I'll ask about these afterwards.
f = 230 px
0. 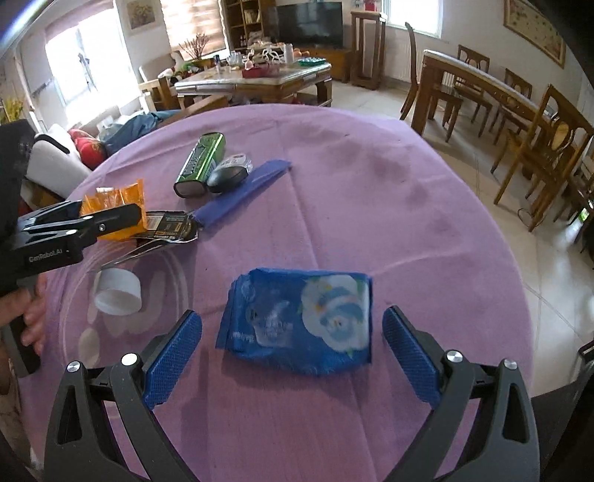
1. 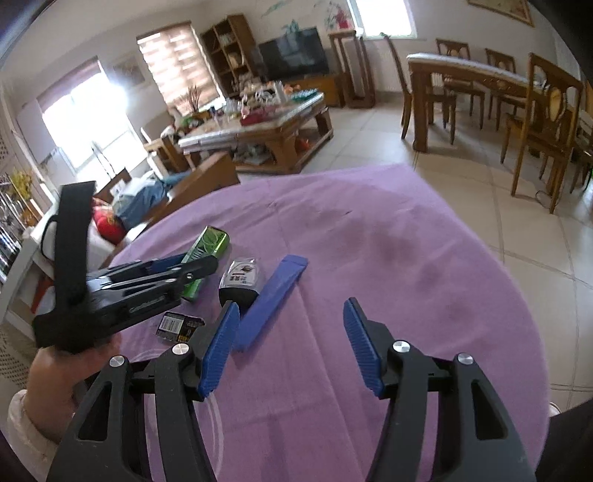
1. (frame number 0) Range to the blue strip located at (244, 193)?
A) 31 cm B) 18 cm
B
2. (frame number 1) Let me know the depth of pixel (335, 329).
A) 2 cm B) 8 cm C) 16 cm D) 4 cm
C
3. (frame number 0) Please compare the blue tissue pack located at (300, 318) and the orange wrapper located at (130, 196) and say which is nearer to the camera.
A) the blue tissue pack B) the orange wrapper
A
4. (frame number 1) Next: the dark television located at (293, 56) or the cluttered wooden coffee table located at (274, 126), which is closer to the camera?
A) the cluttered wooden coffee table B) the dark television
A
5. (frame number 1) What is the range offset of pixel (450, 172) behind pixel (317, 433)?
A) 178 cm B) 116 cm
B
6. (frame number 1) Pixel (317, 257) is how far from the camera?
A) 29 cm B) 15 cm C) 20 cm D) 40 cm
C
